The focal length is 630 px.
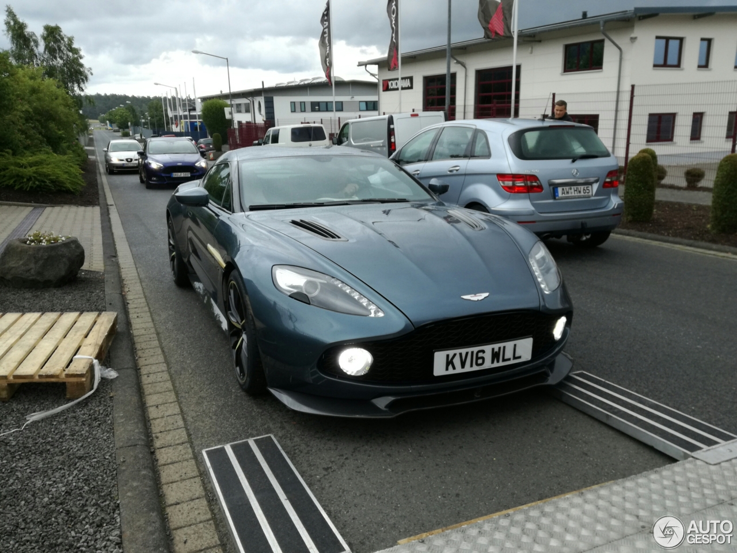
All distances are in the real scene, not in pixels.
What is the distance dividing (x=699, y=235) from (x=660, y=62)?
17.8 metres

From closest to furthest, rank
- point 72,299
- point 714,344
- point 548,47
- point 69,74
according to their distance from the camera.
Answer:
point 714,344 → point 72,299 → point 548,47 → point 69,74

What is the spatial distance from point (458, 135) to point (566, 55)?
2006cm

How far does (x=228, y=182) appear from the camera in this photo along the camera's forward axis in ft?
15.4

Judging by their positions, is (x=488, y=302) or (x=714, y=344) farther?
(x=714, y=344)

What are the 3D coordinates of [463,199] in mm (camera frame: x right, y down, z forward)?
(1152, -935, 7609)

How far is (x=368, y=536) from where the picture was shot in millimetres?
2393

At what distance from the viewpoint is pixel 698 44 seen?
2398cm

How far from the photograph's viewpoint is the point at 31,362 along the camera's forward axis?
371cm

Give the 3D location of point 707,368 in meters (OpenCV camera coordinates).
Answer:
(2.16, 0.59, 3.98)

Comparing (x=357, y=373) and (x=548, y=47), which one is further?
(x=548, y=47)

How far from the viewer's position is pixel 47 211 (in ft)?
42.6

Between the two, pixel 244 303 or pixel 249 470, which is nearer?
pixel 249 470

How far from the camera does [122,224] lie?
11461mm

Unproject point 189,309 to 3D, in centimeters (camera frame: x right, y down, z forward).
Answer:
(-162, 30, 566)

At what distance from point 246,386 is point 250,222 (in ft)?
3.51

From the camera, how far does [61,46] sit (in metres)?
43.9

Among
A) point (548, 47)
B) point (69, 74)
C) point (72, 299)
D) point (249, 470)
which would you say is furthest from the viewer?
point (69, 74)

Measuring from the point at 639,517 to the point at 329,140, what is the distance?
24286 millimetres

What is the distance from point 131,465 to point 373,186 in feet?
8.58

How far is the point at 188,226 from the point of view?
17.8ft

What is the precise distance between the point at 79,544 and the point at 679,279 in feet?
19.8

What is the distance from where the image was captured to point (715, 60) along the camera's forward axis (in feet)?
80.7
